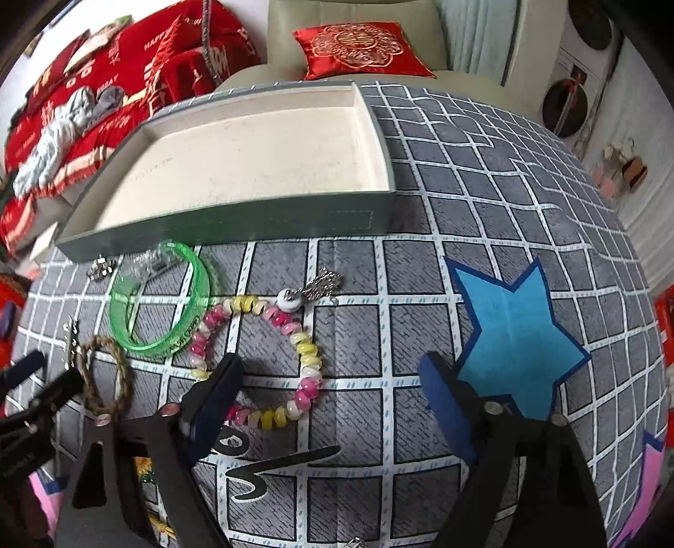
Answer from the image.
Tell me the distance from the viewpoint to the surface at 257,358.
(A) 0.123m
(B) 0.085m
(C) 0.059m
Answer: A
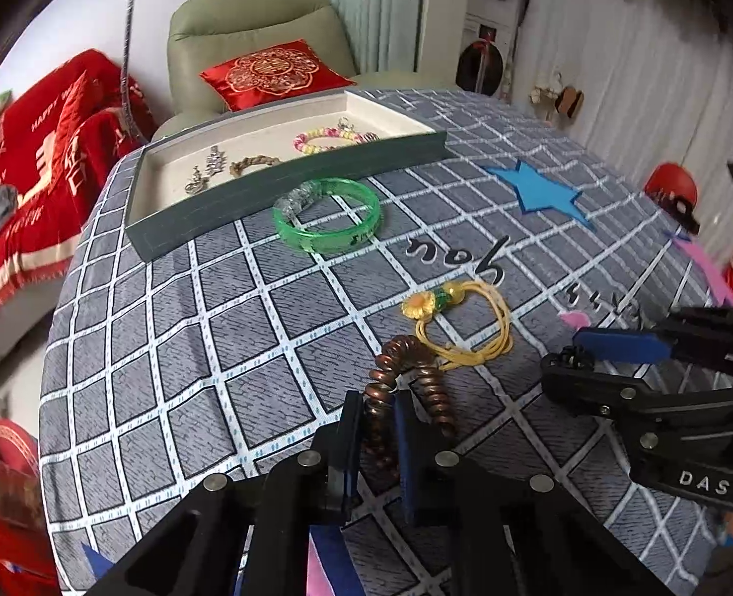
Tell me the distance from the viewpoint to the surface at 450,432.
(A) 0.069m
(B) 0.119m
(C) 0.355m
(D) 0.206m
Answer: B
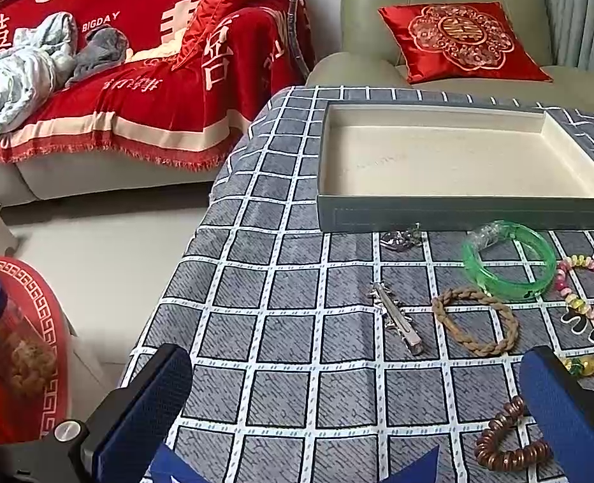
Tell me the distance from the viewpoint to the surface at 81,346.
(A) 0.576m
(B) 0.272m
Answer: A
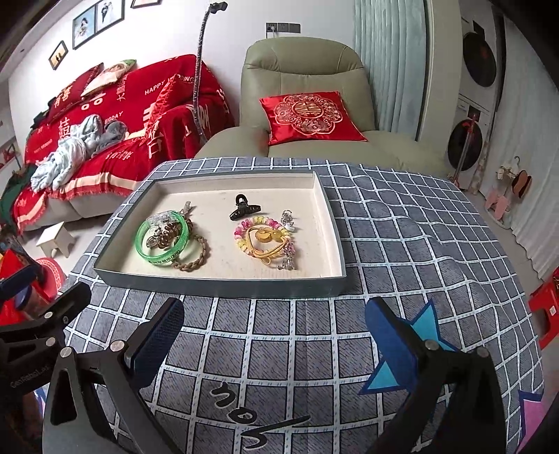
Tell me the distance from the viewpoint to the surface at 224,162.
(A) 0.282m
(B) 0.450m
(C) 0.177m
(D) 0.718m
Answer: B
